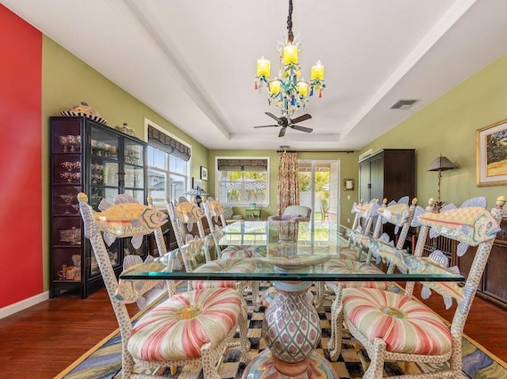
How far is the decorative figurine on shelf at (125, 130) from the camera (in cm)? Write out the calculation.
Endpoints: (116, 126), (135, 135)
True span ≈ 28.2 cm
Span in pixels = √((135 - 116)² + (135 - 126)²) = 21 px
Focal length ≈ 240 px
Depth = focal length × true span / span in pixels = 240 × 28.2 / 21 = 322.3 cm
